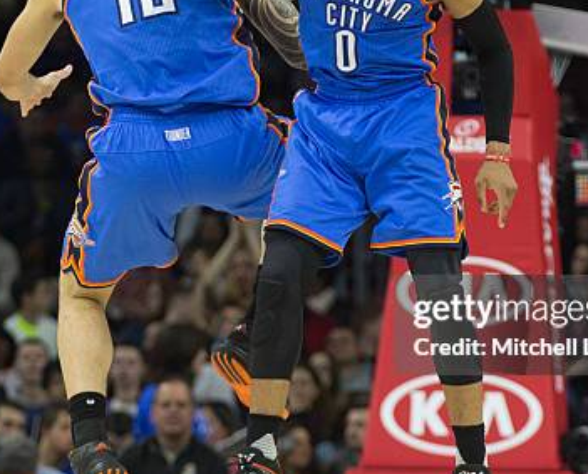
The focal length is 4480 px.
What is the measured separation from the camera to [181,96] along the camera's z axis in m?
15.6

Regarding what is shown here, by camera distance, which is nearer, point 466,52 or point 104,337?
point 104,337

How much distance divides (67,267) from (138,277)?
1225 cm

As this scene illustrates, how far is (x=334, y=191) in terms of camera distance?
15491 mm

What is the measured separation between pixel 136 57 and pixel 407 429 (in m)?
4.32

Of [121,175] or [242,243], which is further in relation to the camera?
[242,243]

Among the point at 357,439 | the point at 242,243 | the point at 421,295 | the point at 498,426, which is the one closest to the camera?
the point at 421,295

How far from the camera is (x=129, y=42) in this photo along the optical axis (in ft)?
51.3

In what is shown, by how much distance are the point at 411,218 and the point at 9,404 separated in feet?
30.6

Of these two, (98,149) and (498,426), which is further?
(498,426)

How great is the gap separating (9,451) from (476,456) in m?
7.16

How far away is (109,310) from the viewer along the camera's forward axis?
28415 millimetres

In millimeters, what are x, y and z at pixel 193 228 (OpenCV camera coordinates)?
(-670, -56, 29862)

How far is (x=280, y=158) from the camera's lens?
1606 cm

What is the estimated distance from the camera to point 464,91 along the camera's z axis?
2041 centimetres

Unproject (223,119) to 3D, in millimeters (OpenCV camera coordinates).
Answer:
(-248, -413, 15755)

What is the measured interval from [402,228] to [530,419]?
13.5 ft

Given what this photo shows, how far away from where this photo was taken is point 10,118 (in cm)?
3287

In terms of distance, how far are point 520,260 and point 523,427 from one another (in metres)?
0.73

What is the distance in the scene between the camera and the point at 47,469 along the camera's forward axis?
2306 centimetres

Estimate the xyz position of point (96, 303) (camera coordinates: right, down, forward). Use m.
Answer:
(-0.73, 0.25, 16.46)

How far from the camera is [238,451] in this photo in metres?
15.3

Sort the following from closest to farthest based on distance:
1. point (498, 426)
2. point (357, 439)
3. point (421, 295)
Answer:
point (421, 295) < point (498, 426) < point (357, 439)
